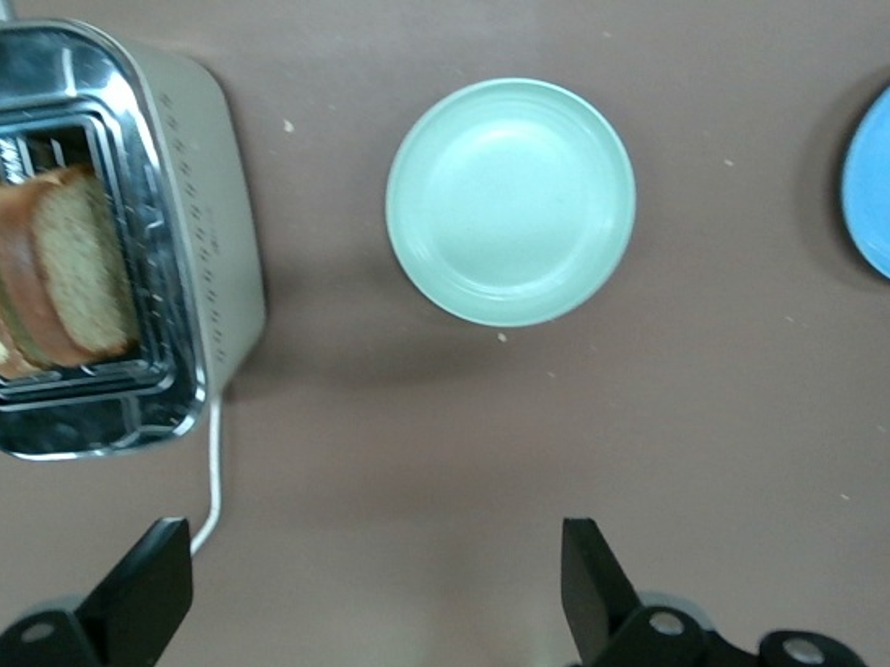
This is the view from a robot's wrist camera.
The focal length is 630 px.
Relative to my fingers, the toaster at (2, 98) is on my left.
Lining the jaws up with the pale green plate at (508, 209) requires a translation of 3.3 inches right and 3.9 inches up.
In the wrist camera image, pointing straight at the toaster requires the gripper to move up.
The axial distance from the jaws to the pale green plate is 14.6 inches.
